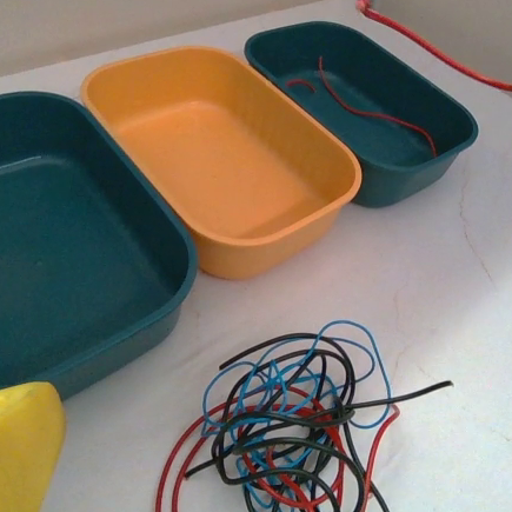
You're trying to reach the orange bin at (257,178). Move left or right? Left.
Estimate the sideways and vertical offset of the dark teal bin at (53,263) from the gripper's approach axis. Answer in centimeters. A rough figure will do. Left by 18 cm, then down by 10 cm.
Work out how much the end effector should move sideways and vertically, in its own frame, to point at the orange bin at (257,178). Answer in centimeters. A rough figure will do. Left by 3 cm, then down by 7 cm.
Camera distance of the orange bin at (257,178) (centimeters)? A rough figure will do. 45 cm.
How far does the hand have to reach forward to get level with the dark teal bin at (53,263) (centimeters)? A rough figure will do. 23 cm.
